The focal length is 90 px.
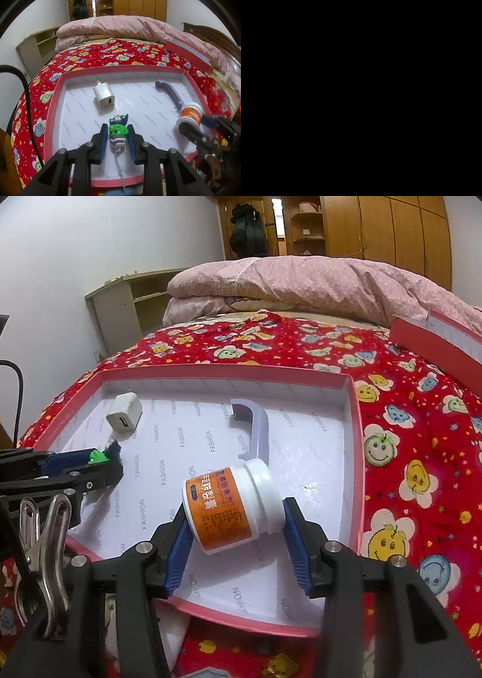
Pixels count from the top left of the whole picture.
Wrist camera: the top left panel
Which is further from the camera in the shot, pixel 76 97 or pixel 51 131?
pixel 76 97

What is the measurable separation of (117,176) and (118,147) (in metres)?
0.044

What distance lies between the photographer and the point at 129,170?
9.9 cm

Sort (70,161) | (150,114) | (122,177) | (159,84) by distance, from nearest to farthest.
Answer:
(70,161)
(122,177)
(150,114)
(159,84)

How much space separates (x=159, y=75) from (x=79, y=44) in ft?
1.853

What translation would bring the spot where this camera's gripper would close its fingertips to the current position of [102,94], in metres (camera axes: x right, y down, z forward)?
(-0.020, -0.047, 0.002)

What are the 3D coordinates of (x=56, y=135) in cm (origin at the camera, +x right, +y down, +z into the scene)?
(-9.2, 5.0, 11.4)

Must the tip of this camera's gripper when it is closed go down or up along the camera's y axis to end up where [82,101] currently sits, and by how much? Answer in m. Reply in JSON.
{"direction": "up", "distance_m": 0.039}

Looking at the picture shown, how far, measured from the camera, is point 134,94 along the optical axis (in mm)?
164

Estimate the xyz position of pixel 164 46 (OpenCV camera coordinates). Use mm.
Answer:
(279, -331, 417)

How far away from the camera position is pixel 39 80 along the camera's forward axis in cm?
20.8

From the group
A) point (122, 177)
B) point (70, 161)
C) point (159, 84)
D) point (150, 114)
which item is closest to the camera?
point (70, 161)

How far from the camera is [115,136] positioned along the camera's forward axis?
106 mm

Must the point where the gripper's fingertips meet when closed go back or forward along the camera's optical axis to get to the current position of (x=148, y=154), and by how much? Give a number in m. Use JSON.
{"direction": "back", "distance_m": 0.067}

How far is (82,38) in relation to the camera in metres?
0.526

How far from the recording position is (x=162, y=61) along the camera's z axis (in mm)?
256

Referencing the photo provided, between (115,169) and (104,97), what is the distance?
0.101m

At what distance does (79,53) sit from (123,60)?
20.2 cm

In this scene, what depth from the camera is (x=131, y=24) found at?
0.498m

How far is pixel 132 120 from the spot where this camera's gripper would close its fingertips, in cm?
2.6

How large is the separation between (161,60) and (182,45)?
34.3cm

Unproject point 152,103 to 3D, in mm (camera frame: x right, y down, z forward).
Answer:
(63, 1, 155)

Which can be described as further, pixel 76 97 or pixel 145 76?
pixel 145 76

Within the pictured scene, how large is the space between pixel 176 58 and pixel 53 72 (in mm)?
493

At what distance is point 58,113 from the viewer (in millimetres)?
130

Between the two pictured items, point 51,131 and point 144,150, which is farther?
point 51,131

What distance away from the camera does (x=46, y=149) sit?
0.270 feet
